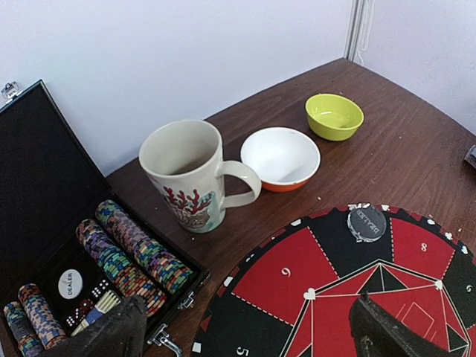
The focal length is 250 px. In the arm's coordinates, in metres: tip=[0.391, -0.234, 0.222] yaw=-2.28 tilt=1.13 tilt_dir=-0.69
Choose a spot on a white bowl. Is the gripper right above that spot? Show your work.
White bowl: pixel (283, 155)
Spot straight below the gripper: (256, 343)
Offset right in the image ≈ 0.050 m
Offset up in the image ≈ 0.276 m
Image right, in the arm's axes = (cos(yaw), sin(yaw)) = (cos(-2.28), sin(-2.28)) = (-0.651, -0.759)
Image up, in the arm's axes = (-sin(yaw), cos(yaw)) = (0.759, -0.651)
Move = offset right × image right + offset up × image up = 0.050 × (-0.651, -0.759) + 0.276 × (0.759, -0.651) = (0.177, -0.218) m
Goal = tip + move = (0.391, -0.234) + (0.177, -0.218) = (0.568, -0.452) m
Distance to move = √(0.177² + (-0.218)²) = 0.281 m
Lined up (within 0.02 m)? 0.281 ≥ 0.02, so no
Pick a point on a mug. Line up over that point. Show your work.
Mug: pixel (181, 156)
Spot straight below the gripper: (256, 343)
Offset right in the image ≈ -0.092 m
Offset up in the image ≈ 0.211 m
Image right, in the arm's axes = (cos(yaw), sin(yaw)) = (cos(-2.28), sin(-2.28)) = (-0.651, -0.759)
Image up, in the arm's axes = (-sin(yaw), cos(yaw)) = (0.759, -0.651)
Move = offset right × image right + offset up × image up = -0.092 × (-0.651, -0.759) + 0.211 × (0.759, -0.651) = (0.220, -0.068) m
Goal = tip + move = (0.391, -0.234) + (0.220, -0.068) = (0.611, -0.302) m
Distance to move = √(0.220² + (-0.068)²) = 0.230 m
Already lined up (within 0.02 m)? 0.230 ≥ 0.02, so no
